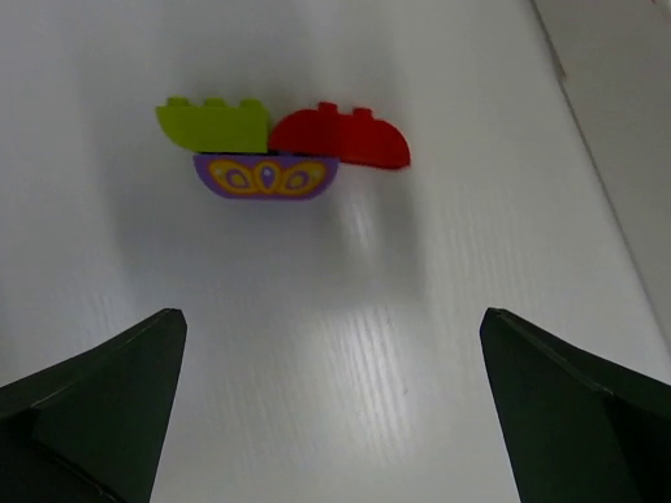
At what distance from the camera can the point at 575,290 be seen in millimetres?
266

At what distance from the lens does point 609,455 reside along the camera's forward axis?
0.264ft

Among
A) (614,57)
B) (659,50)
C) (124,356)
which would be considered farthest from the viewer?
(614,57)

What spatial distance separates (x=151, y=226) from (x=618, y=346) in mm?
251

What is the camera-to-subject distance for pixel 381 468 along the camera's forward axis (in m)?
0.269

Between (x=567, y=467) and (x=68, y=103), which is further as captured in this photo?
(x=68, y=103)

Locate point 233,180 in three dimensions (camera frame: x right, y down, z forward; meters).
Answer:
(-0.044, -0.031, 0.221)

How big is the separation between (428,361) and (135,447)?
17.8cm

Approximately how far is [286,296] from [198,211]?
0.200ft

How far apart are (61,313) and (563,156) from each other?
0.869ft

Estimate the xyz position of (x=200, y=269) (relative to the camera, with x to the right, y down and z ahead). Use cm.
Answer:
(-6.7, 0.9, 25.5)

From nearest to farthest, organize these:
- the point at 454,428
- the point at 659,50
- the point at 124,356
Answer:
the point at 124,356 < the point at 659,50 < the point at 454,428

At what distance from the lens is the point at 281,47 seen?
0.814 feet

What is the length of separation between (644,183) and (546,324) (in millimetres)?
85

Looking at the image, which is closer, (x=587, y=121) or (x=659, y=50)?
(x=659, y=50)

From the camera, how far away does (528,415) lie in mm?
114

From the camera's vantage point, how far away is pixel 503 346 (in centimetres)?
13.0

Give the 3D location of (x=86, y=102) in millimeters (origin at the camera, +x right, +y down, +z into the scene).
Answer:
(-120, -72, 245)

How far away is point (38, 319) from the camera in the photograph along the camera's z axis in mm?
253

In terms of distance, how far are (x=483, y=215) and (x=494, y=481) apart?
0.144 meters

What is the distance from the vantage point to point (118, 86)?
24.5 cm

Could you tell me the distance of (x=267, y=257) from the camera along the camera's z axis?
10.09 inches

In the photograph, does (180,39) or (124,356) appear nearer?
(124,356)
